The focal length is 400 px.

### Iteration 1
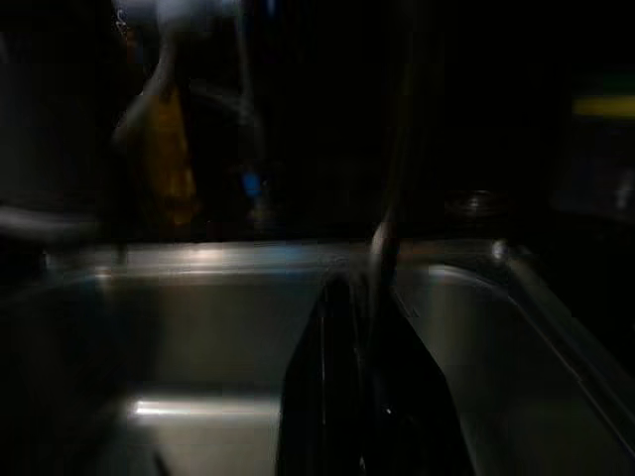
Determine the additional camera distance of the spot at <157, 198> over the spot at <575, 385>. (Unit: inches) 9.7 in

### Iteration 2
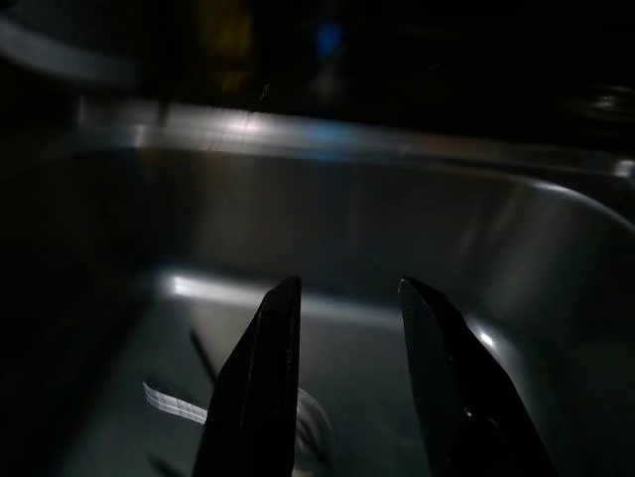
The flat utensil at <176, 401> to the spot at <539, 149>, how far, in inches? 15.9 in
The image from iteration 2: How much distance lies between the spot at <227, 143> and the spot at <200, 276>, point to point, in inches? 6.9 in
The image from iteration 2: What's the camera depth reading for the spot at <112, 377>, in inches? 15.8 in
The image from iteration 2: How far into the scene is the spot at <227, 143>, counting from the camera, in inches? 14.5 in
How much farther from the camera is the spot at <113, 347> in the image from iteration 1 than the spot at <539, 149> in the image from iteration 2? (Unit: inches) 5.4 in
